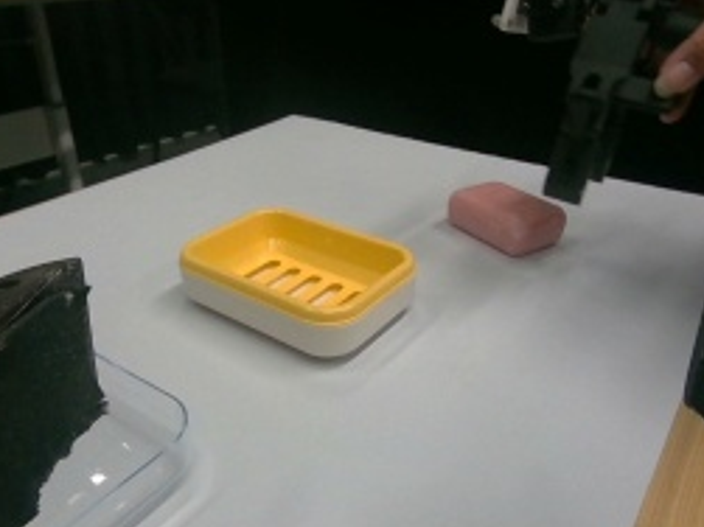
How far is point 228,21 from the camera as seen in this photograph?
1.337 metres

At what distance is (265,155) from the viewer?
64.0 cm

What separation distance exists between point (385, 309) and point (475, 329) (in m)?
0.060

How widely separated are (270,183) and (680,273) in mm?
346

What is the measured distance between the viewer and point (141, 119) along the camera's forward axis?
229.4cm

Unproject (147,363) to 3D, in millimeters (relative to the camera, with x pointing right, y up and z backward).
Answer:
(-113, -55, -332)

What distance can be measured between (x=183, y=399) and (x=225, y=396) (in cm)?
2.1

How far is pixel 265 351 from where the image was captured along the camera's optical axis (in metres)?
0.341

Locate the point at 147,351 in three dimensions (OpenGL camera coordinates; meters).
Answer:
(-0.116, -0.050, -0.340)

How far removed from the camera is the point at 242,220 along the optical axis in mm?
408

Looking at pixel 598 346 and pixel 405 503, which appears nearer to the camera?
pixel 405 503

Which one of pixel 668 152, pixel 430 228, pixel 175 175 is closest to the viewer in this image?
pixel 430 228

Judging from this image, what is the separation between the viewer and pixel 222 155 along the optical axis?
639mm

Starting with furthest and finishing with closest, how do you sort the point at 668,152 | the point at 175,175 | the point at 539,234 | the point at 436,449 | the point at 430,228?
the point at 668,152, the point at 175,175, the point at 430,228, the point at 539,234, the point at 436,449

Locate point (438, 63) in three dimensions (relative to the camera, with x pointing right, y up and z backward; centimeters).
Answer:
(12.9, 29.9, -91.2)

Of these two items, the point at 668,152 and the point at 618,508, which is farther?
the point at 668,152

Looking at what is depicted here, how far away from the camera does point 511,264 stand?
17.08 inches

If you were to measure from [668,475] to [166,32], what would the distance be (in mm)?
2341

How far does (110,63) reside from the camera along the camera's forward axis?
2130mm

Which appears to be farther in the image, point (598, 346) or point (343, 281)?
point (343, 281)

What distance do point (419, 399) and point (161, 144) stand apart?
2.290m

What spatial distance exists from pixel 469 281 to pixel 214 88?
2.180 meters

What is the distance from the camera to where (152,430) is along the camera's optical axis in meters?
0.285
